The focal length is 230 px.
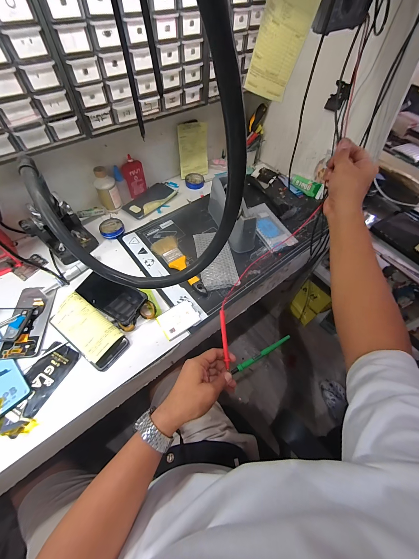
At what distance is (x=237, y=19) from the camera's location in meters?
0.46

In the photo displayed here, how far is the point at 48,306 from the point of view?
49.9cm

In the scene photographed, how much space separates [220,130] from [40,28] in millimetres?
537

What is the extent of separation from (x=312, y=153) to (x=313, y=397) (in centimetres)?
110.4

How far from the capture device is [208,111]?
668 mm

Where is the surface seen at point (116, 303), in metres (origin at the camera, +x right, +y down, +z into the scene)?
(-0.322, 0.081, 0.783)

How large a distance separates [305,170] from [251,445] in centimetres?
78.5

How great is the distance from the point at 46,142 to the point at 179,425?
52.4 cm

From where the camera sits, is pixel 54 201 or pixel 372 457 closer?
pixel 372 457

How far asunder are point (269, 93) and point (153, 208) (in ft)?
1.31

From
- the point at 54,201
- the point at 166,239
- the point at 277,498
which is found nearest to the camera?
the point at 277,498

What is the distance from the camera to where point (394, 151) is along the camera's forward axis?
28.62 inches

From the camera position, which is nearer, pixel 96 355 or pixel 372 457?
pixel 372 457

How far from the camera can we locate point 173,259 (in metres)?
0.56

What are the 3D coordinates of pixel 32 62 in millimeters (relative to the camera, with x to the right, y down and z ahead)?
(-261, -320, 334)

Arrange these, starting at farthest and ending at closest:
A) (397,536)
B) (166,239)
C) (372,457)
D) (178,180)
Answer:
(178,180)
(166,239)
(372,457)
(397,536)

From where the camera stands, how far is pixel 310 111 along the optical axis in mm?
629

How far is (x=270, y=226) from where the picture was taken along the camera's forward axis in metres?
0.65

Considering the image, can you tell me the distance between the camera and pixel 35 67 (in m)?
0.34

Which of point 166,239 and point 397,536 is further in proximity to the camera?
point 166,239

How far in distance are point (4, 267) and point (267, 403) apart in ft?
3.72

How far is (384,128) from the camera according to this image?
1.687 feet

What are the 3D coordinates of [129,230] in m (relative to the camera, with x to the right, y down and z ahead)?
(-0.220, -0.136, 0.625)
